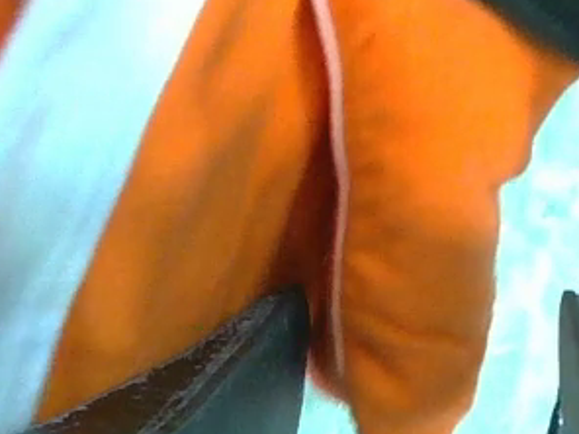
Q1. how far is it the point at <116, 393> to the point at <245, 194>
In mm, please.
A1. 38

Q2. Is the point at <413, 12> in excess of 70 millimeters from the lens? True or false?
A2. True.

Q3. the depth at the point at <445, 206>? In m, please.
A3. 0.127

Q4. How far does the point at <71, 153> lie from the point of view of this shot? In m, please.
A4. 0.094

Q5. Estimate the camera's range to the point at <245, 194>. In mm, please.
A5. 129

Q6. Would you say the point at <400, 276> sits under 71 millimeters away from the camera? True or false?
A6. False.

